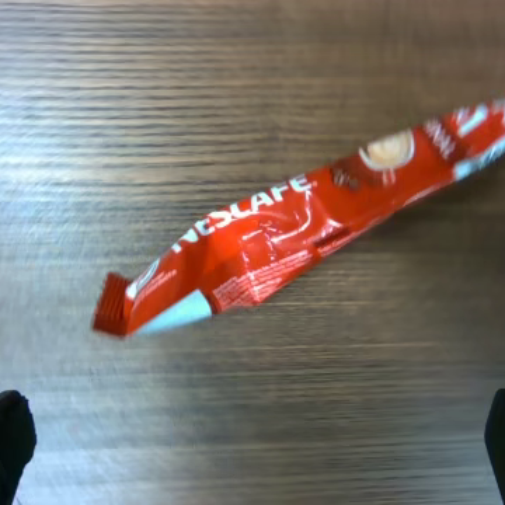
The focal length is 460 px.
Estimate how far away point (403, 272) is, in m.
0.152
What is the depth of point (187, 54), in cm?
14.1
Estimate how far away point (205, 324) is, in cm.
15.1
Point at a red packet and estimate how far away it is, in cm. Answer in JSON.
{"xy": [261, 239], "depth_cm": 13.7}
